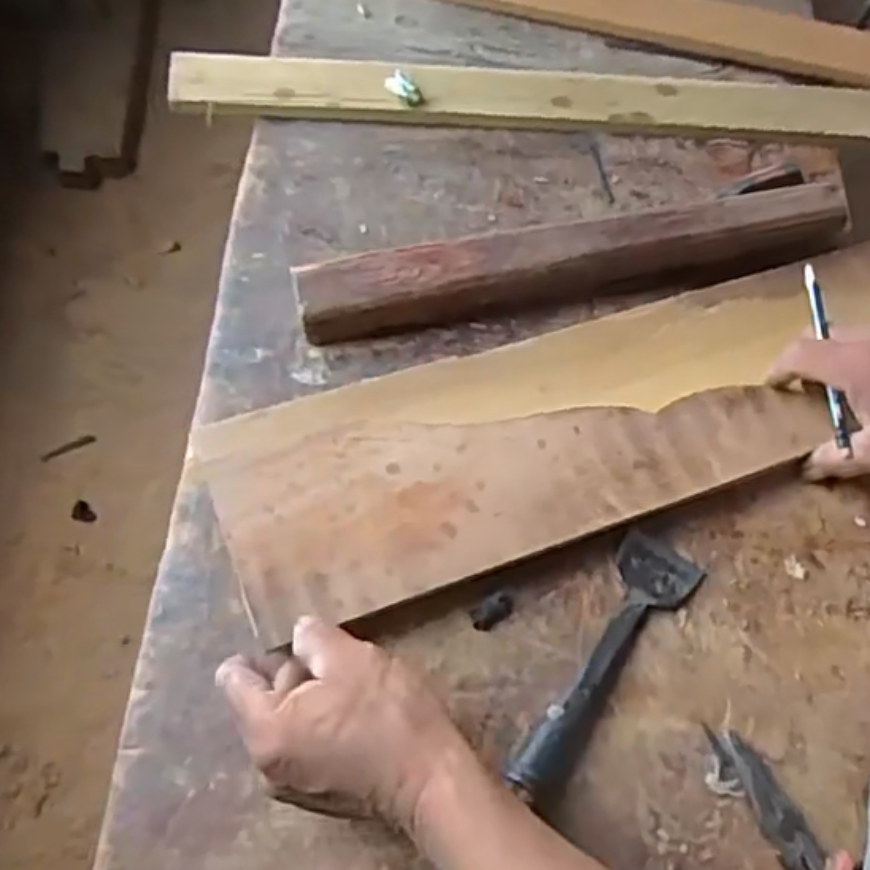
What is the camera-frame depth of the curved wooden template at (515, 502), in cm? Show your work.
Edge pixels: (241, 583), (816, 394)
Physical size across the line of sight ≈ 38.1 cm
Size in pixels = sqrt((816 - 241)^2 + (583 - 394)^2) = 605 px
Focal length ≈ 910 px
Distance from the camera = focal length * physical size / size in pixels = 910 * 38.1 / 605 = 57.3 cm
